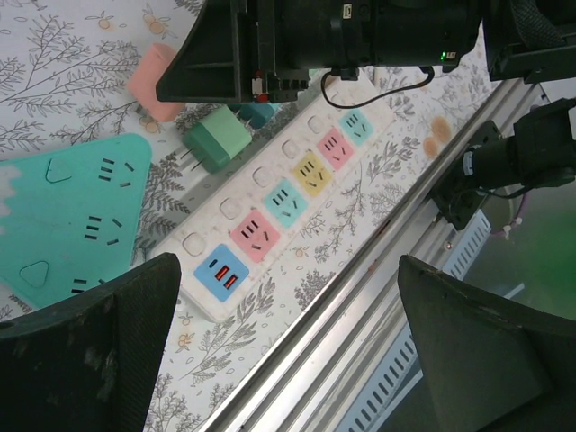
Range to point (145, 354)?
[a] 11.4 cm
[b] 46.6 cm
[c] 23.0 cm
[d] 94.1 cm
a
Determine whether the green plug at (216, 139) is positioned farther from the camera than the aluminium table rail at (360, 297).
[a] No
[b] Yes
a
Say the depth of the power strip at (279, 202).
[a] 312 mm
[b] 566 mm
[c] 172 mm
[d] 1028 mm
a
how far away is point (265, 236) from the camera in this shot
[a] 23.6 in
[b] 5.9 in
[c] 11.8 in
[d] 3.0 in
c
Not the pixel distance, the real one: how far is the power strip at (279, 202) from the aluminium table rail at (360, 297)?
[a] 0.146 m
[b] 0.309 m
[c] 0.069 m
a
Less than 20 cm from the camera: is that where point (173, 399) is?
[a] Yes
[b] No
b
